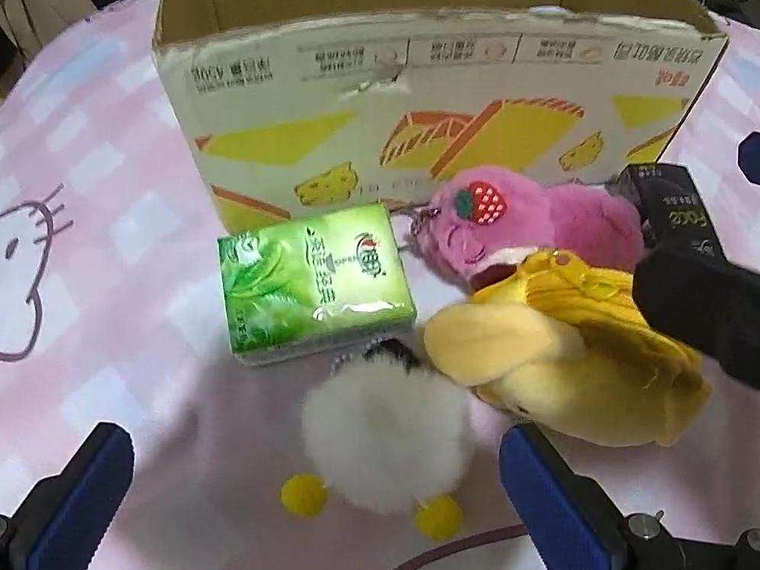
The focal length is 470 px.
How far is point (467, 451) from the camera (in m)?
0.17
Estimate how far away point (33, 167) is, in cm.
29.2
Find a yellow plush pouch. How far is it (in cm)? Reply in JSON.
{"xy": [568, 355], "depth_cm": 12.5}
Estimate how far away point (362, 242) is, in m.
0.19
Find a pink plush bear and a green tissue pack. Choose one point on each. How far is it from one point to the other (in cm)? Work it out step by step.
Pink plush bear: pixel (536, 230), depth: about 16.7 cm
Green tissue pack: pixel (316, 279), depth: about 18.6 cm
Gap in the image plane: about 8.7 cm
Depth gap = 18.6 - 16.7 = 1.9 cm
Total distance = sqrt(gap in the image plane^2 + depth gap^2) = sqrt(8.7^2 + 1.9^2) = 8.9 cm
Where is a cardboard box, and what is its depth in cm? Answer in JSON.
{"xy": [423, 51], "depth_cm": 13.9}
